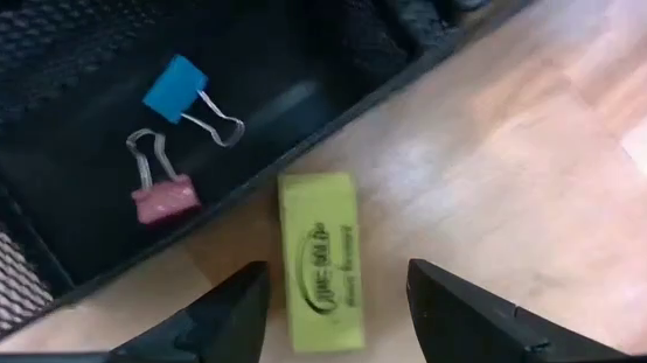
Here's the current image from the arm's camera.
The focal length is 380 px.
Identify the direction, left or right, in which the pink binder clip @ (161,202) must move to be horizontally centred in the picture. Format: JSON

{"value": "right"}

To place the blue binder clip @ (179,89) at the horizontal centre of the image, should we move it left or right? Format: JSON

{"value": "right"}

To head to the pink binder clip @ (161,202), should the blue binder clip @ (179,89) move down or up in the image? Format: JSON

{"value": "down"}

